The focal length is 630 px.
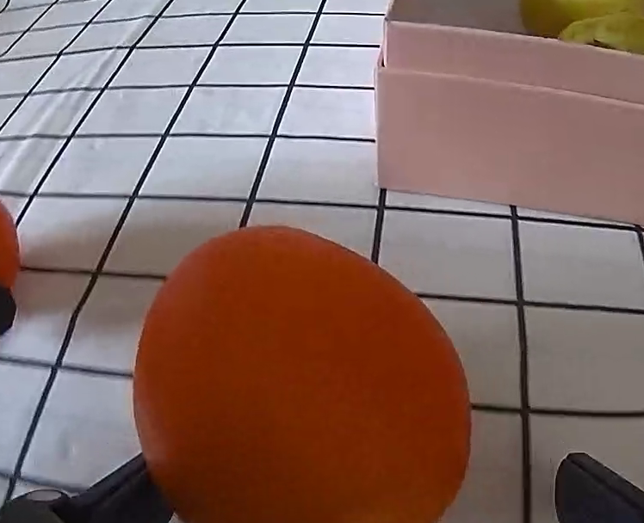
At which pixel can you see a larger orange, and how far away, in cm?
(302, 409), 9.1 cm

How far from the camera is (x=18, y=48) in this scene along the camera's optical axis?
348 mm

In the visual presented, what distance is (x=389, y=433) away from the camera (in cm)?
9.2

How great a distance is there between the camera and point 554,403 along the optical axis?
17.0cm

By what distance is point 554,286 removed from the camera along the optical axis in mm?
200

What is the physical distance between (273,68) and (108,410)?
18.5 cm

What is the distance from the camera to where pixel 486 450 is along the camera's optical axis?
0.16 meters

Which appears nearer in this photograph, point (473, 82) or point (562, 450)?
point (562, 450)

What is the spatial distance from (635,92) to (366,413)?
14.8cm

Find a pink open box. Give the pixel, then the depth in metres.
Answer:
(616, 159), 0.199 metres

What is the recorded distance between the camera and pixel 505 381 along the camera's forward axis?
0.580 ft

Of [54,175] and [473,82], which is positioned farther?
[54,175]

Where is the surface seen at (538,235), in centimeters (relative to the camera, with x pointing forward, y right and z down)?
(21.5, 7.5, -1.0)

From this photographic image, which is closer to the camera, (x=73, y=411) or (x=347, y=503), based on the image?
(x=347, y=503)

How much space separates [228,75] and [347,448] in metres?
0.24

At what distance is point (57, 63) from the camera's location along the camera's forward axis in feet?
1.07

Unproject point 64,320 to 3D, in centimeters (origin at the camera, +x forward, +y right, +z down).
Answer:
(20.3, -8.7, 1.9)

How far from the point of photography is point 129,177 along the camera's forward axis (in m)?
0.25
